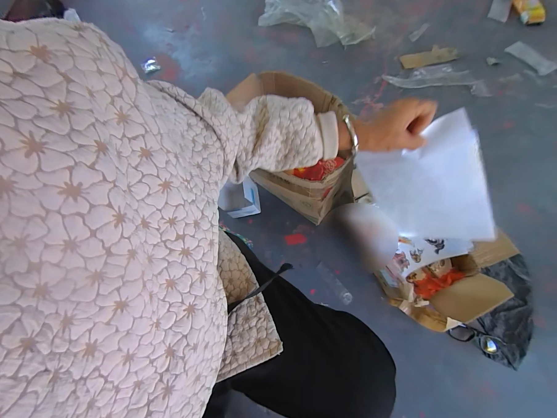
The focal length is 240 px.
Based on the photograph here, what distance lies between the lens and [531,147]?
86.8 centimetres

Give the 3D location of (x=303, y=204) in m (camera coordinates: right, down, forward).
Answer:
(0.068, -0.011, 0.669)

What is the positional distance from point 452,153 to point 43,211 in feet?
1.417

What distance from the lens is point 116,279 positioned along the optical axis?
0.158 meters

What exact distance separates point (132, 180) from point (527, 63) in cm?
158.6

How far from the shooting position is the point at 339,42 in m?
1.095

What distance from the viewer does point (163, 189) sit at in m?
0.189

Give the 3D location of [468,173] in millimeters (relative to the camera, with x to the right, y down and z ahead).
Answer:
(273, -51, 349)

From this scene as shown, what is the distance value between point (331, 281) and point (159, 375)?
586mm

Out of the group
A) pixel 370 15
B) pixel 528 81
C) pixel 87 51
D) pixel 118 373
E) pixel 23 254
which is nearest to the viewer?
pixel 23 254

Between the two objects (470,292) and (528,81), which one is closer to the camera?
(470,292)

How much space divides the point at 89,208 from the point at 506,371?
94.7cm

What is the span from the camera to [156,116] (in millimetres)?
180

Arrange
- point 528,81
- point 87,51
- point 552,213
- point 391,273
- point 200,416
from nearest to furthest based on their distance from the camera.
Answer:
point 87,51, point 200,416, point 391,273, point 552,213, point 528,81

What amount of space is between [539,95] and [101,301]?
152.4 cm

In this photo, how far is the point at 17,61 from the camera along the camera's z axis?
0.412 ft

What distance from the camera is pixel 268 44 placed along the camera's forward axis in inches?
44.21

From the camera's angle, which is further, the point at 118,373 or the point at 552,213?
the point at 552,213

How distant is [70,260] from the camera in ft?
0.473

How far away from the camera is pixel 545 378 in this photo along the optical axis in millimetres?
609

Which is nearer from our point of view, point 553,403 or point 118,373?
point 118,373

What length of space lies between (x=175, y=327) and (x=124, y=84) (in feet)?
0.608

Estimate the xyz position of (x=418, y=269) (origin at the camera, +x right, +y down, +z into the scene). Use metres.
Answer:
(0.337, 0.145, 0.585)
